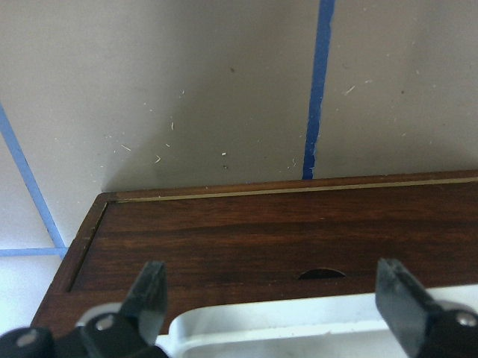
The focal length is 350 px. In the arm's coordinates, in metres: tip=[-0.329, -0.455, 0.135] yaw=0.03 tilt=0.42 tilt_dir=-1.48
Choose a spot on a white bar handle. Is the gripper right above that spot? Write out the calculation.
White bar handle: at (299, 329)
Going straight down, the gripper lands at: (257, 124)
Gap right in the image ≈ 0.018 m
Gap up in the image ≈ -0.068 m
Image right, in the arm's axes = (cos(yaw), sin(yaw)) = (cos(0.03), sin(0.03)) = (1.000, 0.030)
Image up, in the arm's axes = (-sin(yaw), cos(yaw)) = (-0.030, 1.000)
Move = gap right × image right + gap up × image up = 0.018 × (1.000, 0.030) + (-0.068) × (-0.030, 1.000) = (0.020, -0.067) m
Goal = tip + move = (-0.329, -0.455) + (0.020, -0.067) = (-0.309, -0.522) m
Distance to move = √(0.020² + (-0.067)²) = 0.070 m
Lined up (within 0.02 m)? 0.070 ≥ 0.02, so no
